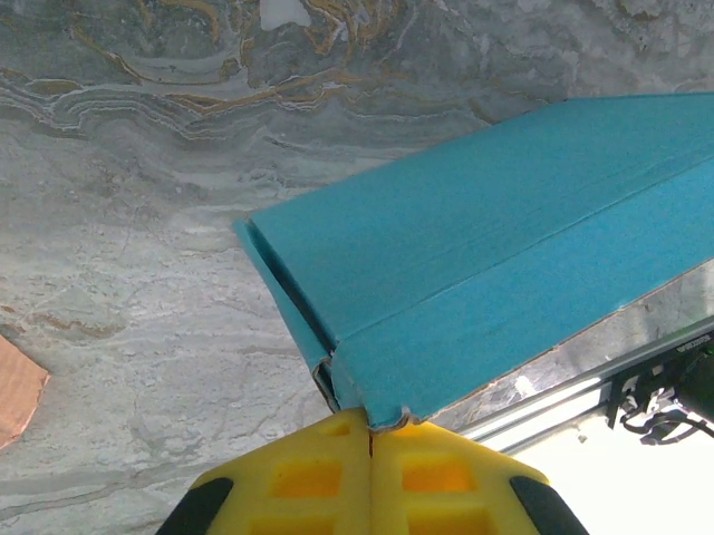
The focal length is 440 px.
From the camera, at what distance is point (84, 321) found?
0.202 m

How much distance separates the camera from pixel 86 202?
0.183 metres

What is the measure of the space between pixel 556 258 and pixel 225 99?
0.151 metres

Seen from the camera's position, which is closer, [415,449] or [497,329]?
[415,449]

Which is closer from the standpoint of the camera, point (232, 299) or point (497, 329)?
point (497, 329)

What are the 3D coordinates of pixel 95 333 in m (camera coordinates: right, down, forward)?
(-0.127, 0.031, 0.206)

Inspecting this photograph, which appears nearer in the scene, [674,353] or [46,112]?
[46,112]

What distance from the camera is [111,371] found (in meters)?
0.216

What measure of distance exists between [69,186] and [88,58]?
0.051 meters

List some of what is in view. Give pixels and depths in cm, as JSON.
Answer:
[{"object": "box", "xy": [480, 246], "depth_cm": 11.9}, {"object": "brown card", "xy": [18, 390], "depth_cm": 17.4}]

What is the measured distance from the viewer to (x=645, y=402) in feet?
1.397

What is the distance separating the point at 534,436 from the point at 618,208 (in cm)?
32.8

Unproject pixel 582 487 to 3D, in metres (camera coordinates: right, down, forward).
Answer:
(0.236, 0.235, 0.463)

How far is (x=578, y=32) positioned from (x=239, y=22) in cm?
18.5

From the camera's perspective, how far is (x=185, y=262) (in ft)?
0.686

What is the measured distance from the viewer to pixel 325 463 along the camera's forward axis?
7.0 cm

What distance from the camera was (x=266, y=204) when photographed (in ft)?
0.699

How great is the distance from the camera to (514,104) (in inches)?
9.62
